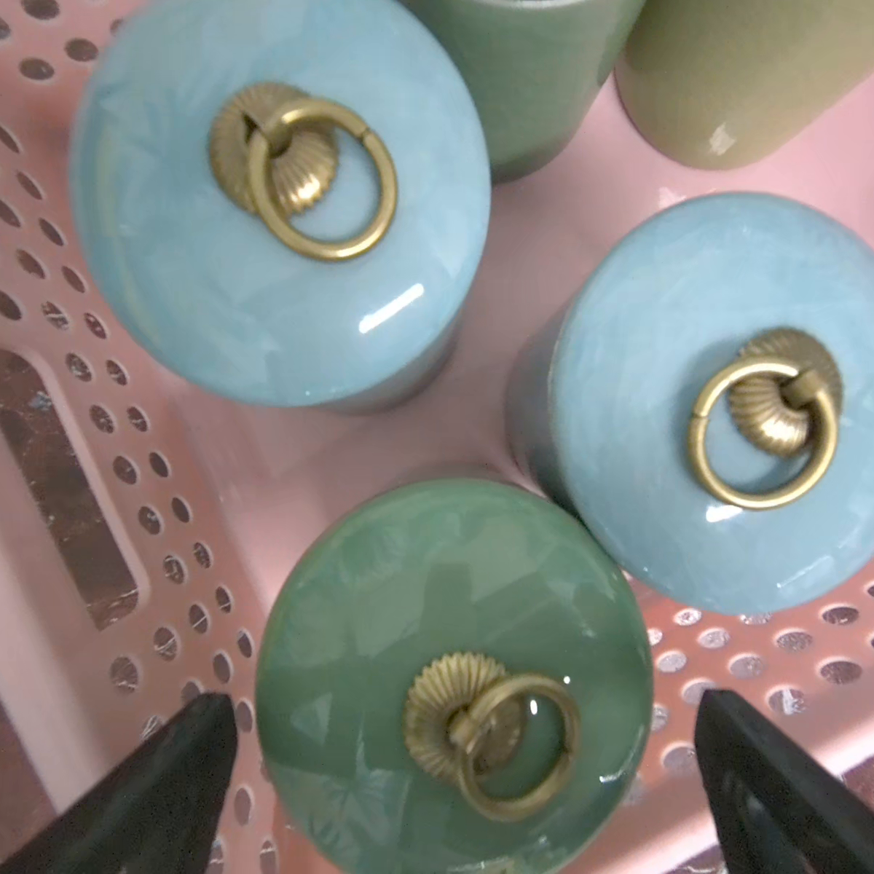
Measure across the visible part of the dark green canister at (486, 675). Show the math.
Actual size ≈ 7.8 cm
Edge pixels: (256, 675), (652, 675)
Size in pixels = 652 − 256 = 396 px
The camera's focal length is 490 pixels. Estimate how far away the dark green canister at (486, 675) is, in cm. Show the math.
Distance from the camera = focal length × actual size ÷ size in pixels = 490 × 7.8 ÷ 396 = 9.7 cm
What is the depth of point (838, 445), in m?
0.090
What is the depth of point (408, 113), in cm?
8.8
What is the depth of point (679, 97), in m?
0.158
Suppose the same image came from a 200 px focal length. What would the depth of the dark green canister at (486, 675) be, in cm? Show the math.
Distance from the camera = focal length × actual size ÷ size in pixels = 200 × 7.8 ÷ 396 = 3.9 cm
